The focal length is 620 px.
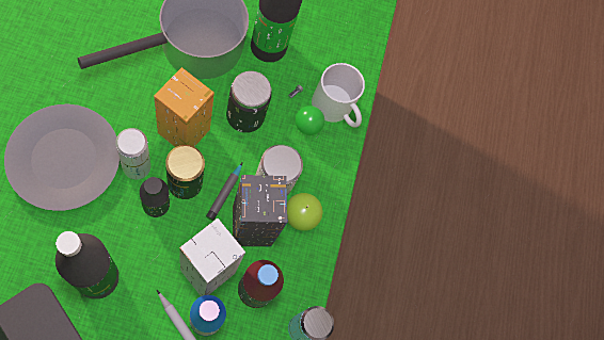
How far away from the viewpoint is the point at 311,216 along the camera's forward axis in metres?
1.116

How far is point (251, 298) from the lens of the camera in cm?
101.9

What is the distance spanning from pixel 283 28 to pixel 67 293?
0.612 m

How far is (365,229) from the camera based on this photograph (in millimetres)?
2092

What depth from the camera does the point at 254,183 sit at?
3.201 feet

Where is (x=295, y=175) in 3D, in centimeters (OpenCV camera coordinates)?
(-1.3, 0.9, 108.1)

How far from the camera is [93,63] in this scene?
1.074 metres

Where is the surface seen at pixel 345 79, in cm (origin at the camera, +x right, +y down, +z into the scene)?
(8.3, -17.9, 123.6)

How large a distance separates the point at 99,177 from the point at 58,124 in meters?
0.136

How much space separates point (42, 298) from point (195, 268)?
0.326 meters

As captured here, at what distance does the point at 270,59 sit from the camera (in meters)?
1.252

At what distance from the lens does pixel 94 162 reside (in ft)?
3.708

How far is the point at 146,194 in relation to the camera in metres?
1.031

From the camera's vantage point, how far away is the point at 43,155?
1117mm

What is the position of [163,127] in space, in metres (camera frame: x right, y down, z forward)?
(-0.253, -0.078, 1.119)
